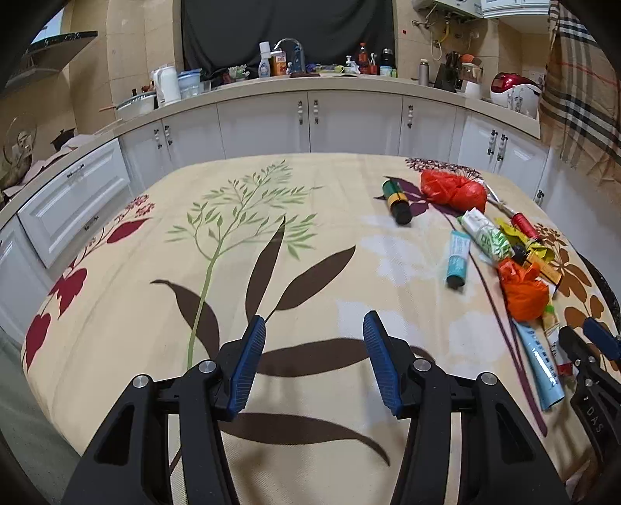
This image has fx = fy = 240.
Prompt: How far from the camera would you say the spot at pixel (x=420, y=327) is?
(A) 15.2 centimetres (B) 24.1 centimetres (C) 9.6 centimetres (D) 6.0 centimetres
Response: (A) 15.2 centimetres

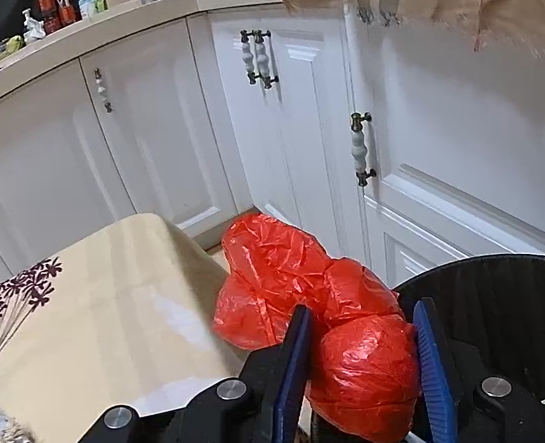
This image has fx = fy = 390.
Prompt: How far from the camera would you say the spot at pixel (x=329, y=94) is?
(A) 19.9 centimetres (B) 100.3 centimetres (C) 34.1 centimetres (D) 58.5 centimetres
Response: (D) 58.5 centimetres

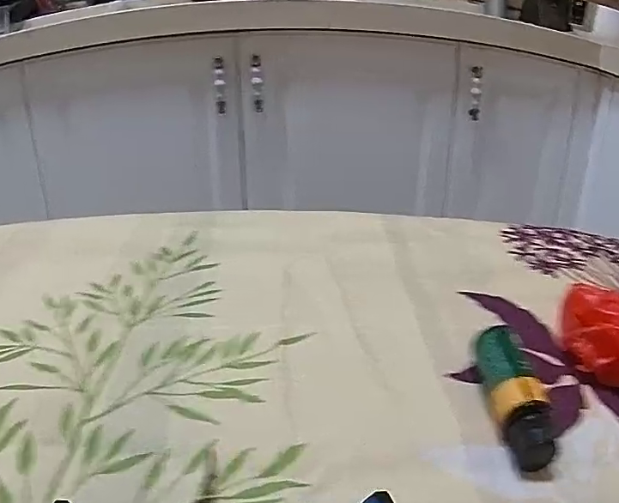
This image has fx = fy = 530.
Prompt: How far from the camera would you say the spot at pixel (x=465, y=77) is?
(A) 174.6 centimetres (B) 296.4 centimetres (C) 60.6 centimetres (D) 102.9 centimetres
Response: (D) 102.9 centimetres

